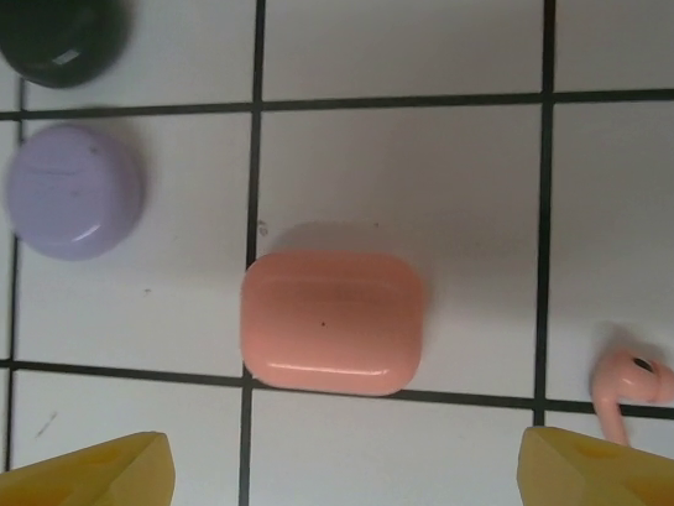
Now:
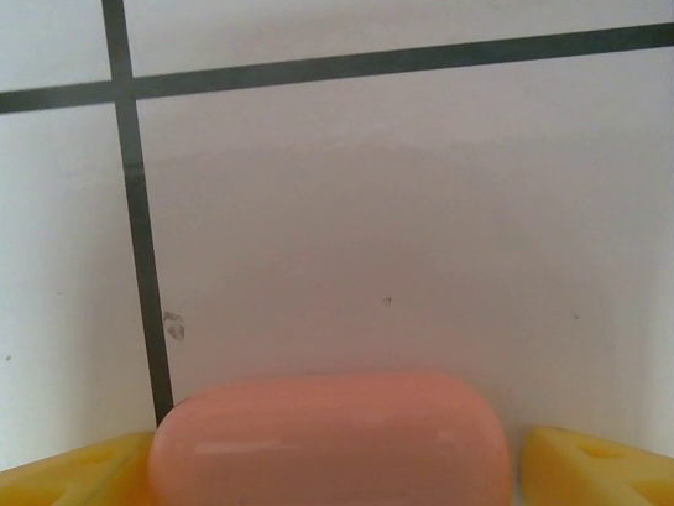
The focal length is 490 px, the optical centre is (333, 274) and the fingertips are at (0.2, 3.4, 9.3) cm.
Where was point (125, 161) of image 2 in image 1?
[252, 142]
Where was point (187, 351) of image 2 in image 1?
[267, 242]
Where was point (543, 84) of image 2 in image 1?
[470, 118]
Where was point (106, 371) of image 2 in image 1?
[224, 248]
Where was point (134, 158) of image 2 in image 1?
[256, 141]
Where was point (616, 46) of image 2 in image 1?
[509, 101]
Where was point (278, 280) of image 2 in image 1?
[320, 208]
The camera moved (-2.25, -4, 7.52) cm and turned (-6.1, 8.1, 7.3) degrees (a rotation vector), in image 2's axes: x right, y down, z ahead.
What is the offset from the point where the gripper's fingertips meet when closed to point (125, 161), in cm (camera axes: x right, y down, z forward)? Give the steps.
In image 1: (252, 142)
Lens distortion: small
With the camera's turn undone = (252, 142) rotated by (6.1, -8.1, -7.3) degrees = (153, 95)
Disparity in y = 95 - 161 = -66 px
Pixels from centre = 95 - 274 = -179 px
Depth = (focal length * move down - pixels from centre * move ahead) / disparity = (490 * (-4) - (-179) * 7.52) / (-66) = (-1960 - (-1346.08)) / (-66) = -613.92 / (-66) = 9.3 cm
Right of the camera = (x - centre x) * depth / focal length = (125 - 333) * 9.3 / 490 = -3.9 cm
Down from the camera = (y - centre y) * depth / focal length = (161 - 274) * 9.3 / 490 = -2.1 cm
From the fingertips = (right, down, depth) - fingertips = (-3.9, -2.1, 9.3) - (0.2, 3.4, 9.3) = (-4.1, -5.5, 0.0) cm
Would the fingertips close on that exact spot? no
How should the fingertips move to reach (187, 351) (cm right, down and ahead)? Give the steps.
In image 1: (267, 242)
Lens distortion: small
With the camera's turn undone = (267, 242) rotated by (6.1, -8.1, -7.3) degrees = (186, 201)
Disparity in y = 201 - 351 = -150 px
Pixels from centre = 201 - 274 = -73 px
Depth = (focal length * move down - pixels from centre * move ahead) / disparity = (490 * (-4) - (-73) * 7.52) / (-150) = (-1960 - (-548.96)) / (-150) = -1411.04 / (-150) = 9.4 cm
Right of the camera = (x - centre x) * depth / focal length = (187 - 333) * 9.4 / 490 = -2.8 cm
Down from the camera = (y - centre y) * depth / focal length = (351 - 274) * 9.4 / 490 = 1.5 cm
From the fingertips = (right, down, depth) - fingertips = (-2.8, 1.5, 9.4) - (0.2, 3.4, 9.3) = (-3.0, -1.9, 0.1) cm
Would the fingertips close on that exact spot? maybe
